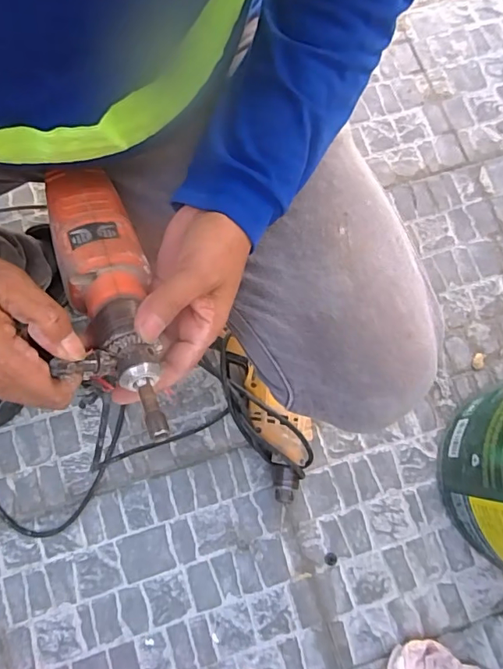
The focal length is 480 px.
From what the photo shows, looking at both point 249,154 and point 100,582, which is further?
point 100,582

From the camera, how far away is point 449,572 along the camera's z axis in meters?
0.654

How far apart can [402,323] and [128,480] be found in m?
0.428

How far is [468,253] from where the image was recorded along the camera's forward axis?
2.519ft

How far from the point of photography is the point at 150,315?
29.4cm

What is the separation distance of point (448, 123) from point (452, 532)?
628 mm

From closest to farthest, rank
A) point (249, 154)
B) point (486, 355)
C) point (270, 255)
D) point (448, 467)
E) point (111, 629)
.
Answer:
point (249, 154) → point (270, 255) → point (111, 629) → point (448, 467) → point (486, 355)

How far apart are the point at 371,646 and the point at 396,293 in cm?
49.2

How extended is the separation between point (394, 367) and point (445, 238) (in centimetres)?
46.5

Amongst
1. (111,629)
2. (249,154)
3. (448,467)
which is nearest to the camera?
(249,154)

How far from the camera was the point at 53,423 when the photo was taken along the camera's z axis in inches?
24.89

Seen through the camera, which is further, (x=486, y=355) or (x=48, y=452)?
(x=486, y=355)

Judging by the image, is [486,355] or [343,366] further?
[486,355]

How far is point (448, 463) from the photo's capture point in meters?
0.647

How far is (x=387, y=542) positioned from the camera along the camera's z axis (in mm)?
652

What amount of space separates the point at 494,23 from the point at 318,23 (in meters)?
0.768

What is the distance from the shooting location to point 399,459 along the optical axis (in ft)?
2.238

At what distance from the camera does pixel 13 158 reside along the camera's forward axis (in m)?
0.298

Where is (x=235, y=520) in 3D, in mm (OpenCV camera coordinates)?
(-22, 248, 635)

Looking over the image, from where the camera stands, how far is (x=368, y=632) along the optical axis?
24.55 inches

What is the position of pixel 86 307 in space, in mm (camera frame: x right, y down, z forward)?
(-116, -19, 326)

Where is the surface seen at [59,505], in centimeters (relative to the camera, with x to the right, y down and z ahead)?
(-25.4, 22.6, 60.9)

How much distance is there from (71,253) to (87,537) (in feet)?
1.425
